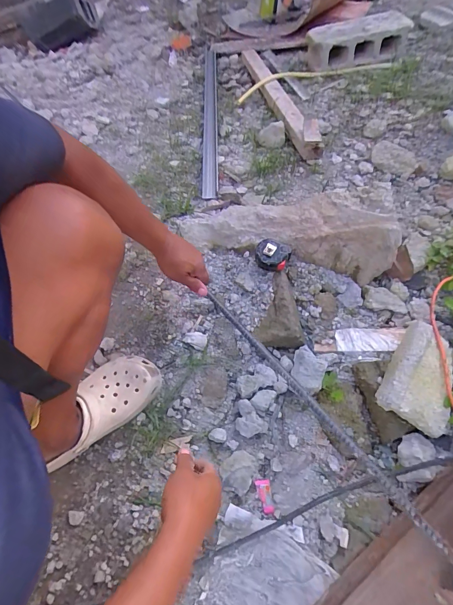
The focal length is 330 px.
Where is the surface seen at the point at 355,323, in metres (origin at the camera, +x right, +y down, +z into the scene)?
(0.294, 0.047, 0.762)

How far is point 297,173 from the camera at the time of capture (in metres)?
1.063

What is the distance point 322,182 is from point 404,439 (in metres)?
0.732

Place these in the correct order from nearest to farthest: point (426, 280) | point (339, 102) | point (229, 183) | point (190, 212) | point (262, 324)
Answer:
point (262, 324) < point (426, 280) < point (190, 212) < point (229, 183) < point (339, 102)

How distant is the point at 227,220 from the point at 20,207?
1.856 feet

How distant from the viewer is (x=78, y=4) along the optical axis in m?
1.812

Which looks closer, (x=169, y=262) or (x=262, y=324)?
(x=169, y=262)

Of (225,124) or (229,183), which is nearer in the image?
(229,183)

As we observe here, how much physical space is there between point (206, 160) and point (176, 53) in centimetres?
94.2

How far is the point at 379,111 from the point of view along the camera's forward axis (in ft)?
3.791

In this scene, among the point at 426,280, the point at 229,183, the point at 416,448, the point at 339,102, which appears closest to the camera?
the point at 416,448

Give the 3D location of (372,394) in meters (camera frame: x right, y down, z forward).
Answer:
(0.285, 0.180, 0.653)

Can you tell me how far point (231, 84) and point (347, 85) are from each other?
509 mm

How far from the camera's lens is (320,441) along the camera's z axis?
0.644 meters

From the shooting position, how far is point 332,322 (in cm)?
76.5

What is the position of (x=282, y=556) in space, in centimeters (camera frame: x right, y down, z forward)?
(9.0, 40.8, 53.9)

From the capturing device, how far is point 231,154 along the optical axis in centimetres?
115.5

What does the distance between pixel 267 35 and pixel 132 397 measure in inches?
68.94

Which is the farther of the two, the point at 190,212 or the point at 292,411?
the point at 190,212

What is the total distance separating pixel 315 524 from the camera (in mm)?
573

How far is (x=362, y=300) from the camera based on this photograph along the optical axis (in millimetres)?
781

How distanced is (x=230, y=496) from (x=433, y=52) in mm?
1952

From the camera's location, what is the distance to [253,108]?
1.303m
